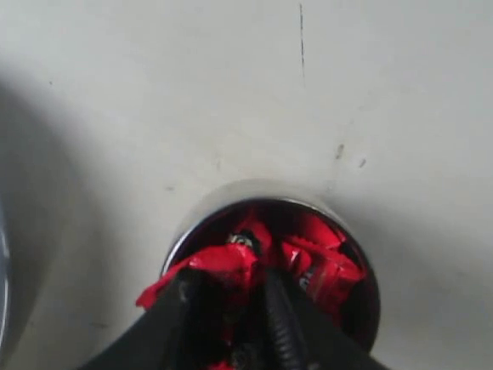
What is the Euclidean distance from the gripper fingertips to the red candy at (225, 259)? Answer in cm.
Estimated at 1.2 cm.
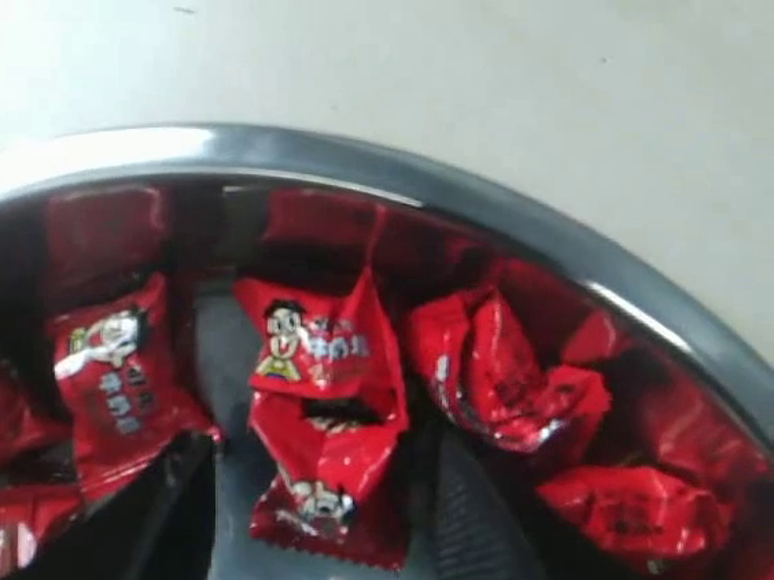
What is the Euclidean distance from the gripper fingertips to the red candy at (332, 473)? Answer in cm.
Estimated at 0.5 cm.
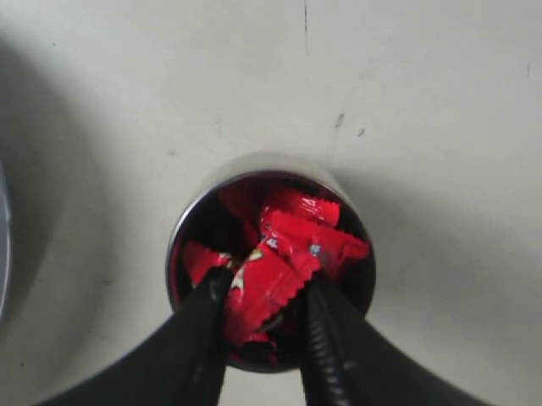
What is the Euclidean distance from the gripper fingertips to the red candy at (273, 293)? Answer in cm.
Estimated at 1.8 cm.
